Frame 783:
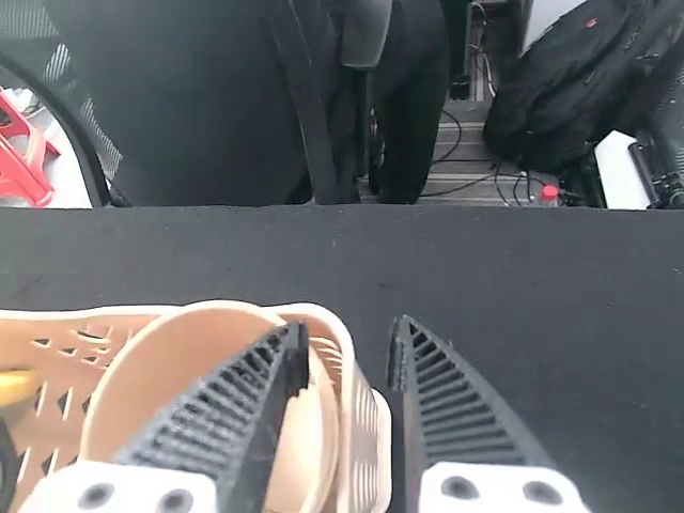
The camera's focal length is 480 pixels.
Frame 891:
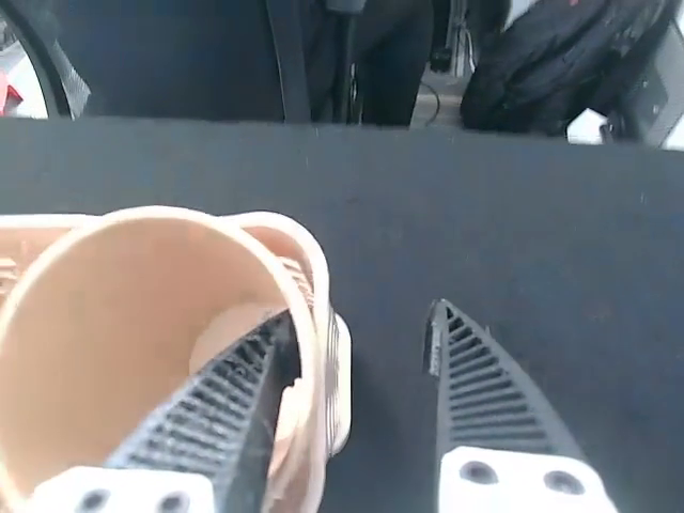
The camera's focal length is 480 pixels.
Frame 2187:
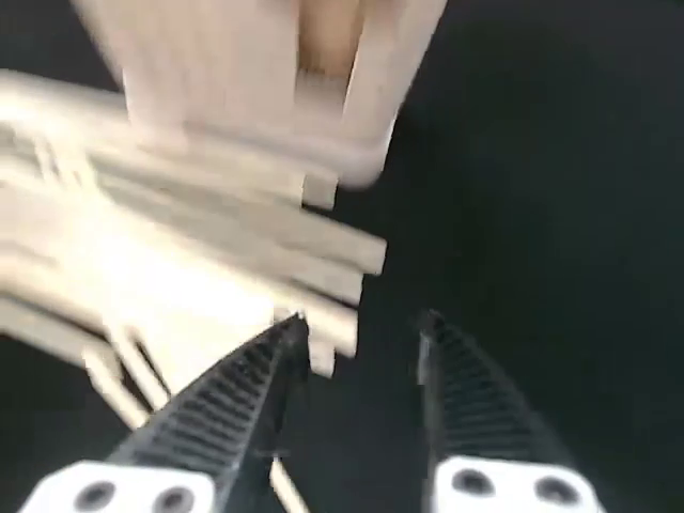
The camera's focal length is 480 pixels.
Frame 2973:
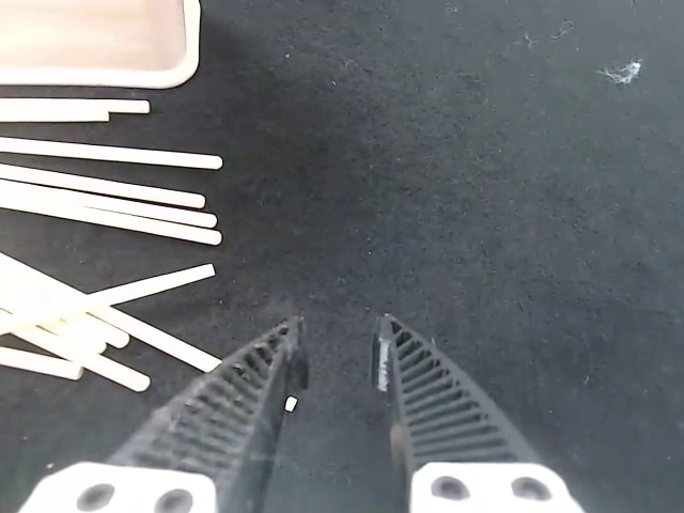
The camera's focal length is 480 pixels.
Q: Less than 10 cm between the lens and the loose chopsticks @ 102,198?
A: no
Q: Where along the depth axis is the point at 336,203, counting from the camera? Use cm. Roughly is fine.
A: approx. 23 cm
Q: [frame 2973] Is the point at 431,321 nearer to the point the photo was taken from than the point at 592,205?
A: yes
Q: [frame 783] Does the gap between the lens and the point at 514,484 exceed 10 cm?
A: no
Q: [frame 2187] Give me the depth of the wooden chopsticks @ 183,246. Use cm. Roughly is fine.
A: approx. 23 cm
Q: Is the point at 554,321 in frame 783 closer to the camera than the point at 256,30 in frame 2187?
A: no
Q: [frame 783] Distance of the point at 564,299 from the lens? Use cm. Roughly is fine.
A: approx. 31 cm
